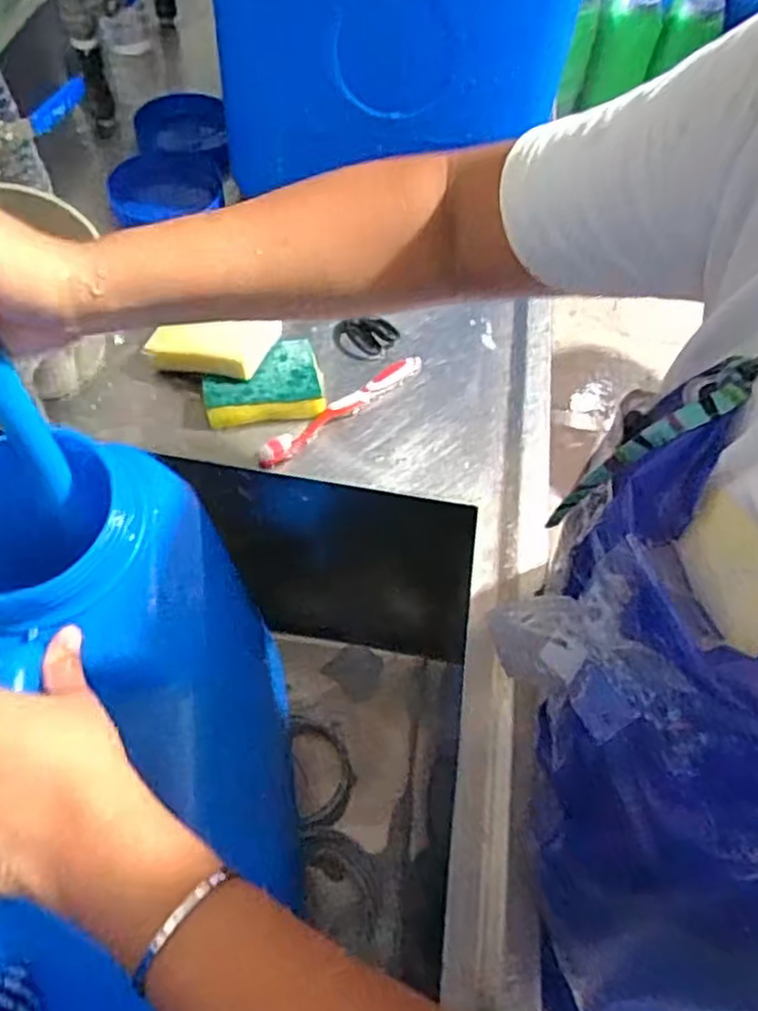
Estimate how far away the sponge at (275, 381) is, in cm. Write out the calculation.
Edges: (201, 396), (322, 377)
True size across the line of sight ≈ 10.9 cm
Size in pixels = √((322 − 201)² + (396 − 377)²) = 122 px
Focal length ≈ 720 px
Distance = focal length × true size / size in pixels = 720 × 10.9 / 122 = 64.3 cm
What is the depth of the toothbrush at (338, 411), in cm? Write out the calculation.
Edges: (259, 462), (421, 361)
True size across the line of sight ≈ 17.2 cm
Size in pixels = √((421 − 259)² + (462 − 361)²) = 191 px
Distance = focal length × true size / size in pixels = 720 × 17.2 / 191 = 64.8 cm
